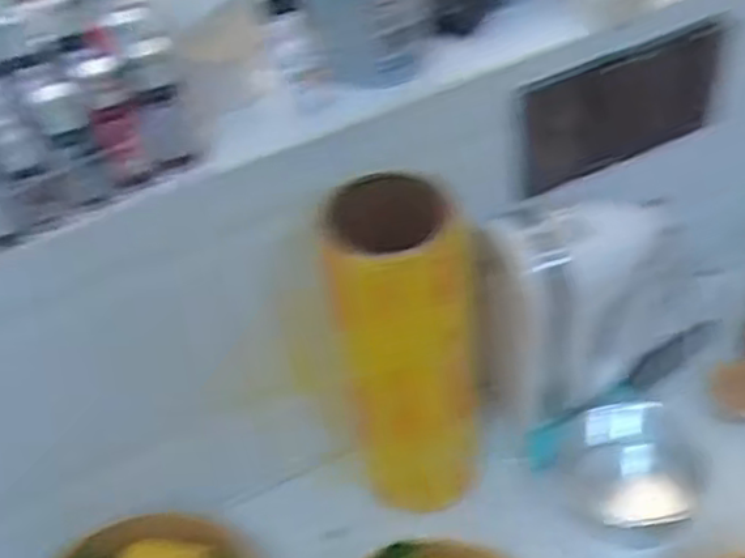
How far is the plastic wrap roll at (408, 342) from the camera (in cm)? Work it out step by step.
Edge pixels: (397, 171), (406, 510)
Real span ≈ 23.9 cm
Span in pixels = √((406 - 397)² + (510 - 171)²) = 339 px
Focal length ≈ 900 px
Depth = focal length × real span / span in pixels = 900 × 23.9 / 339 = 63.5 cm
